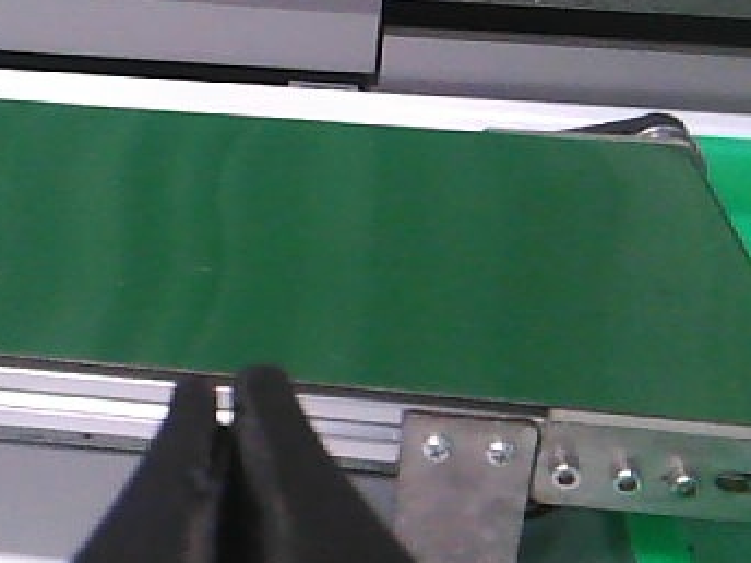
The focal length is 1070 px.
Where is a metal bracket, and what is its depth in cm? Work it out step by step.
Position in the image: (470, 502)
Endpoints: (395, 504), (523, 518)
Size in pixels = sqrt((523 - 395)**2 + (518 - 504)**2) = 129 px
Real size ~ 3.3 cm
Distance = focal length * real size / size in pixels = 1070 * 3.3 / 129 = 27.4 cm
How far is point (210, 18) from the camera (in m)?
0.59
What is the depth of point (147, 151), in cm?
38.2
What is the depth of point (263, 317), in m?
0.30
